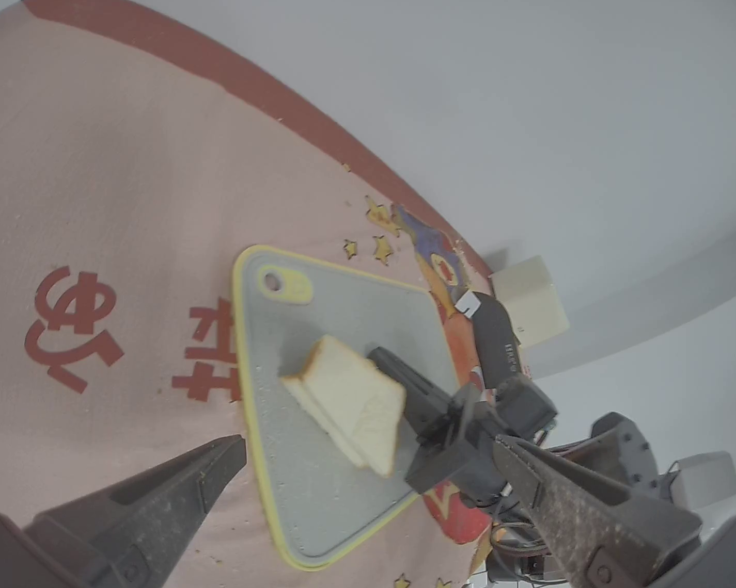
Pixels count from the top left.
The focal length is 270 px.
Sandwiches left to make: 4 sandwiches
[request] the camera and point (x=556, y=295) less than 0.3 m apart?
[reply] no
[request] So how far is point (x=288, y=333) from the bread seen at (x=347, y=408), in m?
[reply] 0.057
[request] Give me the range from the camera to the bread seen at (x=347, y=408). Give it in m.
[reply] 0.146
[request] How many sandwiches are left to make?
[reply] 4 sandwiches
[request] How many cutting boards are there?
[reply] There is one cutting board.
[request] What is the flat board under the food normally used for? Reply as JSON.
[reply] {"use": "cutting food"}
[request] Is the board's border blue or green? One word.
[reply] Yellow
